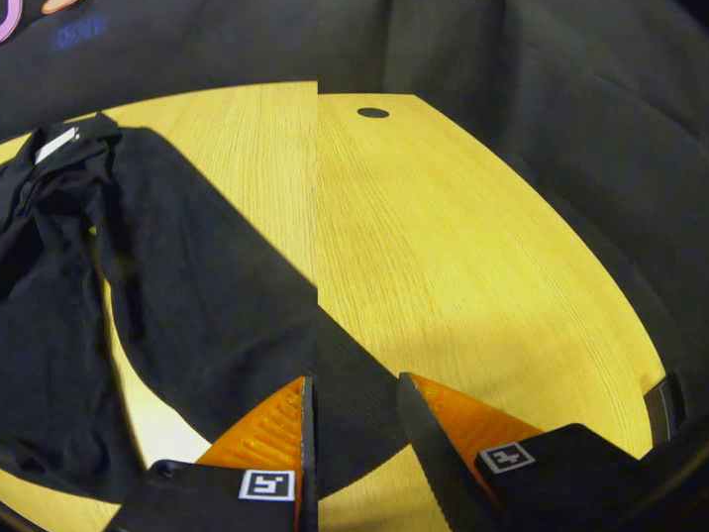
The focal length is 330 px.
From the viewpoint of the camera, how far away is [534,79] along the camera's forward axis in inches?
21.96

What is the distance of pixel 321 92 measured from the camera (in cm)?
59.0

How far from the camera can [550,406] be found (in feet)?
0.554

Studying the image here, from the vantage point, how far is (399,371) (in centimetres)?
18.5

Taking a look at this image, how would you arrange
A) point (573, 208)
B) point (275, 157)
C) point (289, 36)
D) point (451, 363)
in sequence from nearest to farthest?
point (451, 363), point (275, 157), point (289, 36), point (573, 208)

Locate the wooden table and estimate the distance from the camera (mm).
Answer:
(476, 262), 253 mm

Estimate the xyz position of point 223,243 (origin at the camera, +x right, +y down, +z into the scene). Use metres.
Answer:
(-0.102, -0.021, 0.240)

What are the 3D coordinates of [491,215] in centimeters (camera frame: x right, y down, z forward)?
(13.6, -5.6, 29.8)

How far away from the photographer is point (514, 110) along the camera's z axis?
65.4 centimetres

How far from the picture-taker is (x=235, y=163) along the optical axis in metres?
0.330

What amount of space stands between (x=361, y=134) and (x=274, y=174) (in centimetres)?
16.6

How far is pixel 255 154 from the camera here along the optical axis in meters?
0.349

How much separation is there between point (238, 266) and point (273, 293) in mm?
38

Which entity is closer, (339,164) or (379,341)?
(379,341)

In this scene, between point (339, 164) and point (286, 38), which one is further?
point (286, 38)

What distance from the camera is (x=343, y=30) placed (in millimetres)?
491

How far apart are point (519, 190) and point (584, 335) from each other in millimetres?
201

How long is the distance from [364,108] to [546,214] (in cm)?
35.6
